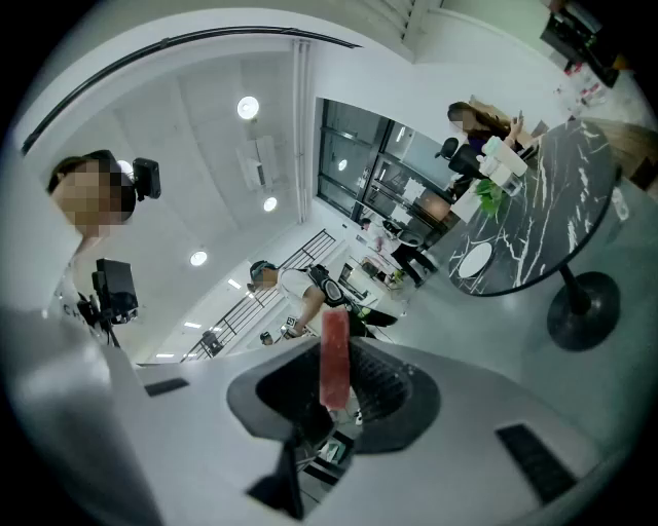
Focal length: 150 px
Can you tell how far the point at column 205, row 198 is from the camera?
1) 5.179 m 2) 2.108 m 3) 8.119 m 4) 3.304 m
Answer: 4
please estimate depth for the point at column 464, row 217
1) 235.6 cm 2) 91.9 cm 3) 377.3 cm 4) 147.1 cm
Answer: 1
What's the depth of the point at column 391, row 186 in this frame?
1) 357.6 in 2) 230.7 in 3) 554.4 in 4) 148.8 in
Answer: 4
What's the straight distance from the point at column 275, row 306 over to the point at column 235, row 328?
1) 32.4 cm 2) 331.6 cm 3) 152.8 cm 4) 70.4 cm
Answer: 3
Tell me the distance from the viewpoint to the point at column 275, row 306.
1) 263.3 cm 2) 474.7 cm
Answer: 2
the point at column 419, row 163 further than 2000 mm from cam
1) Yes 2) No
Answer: 1
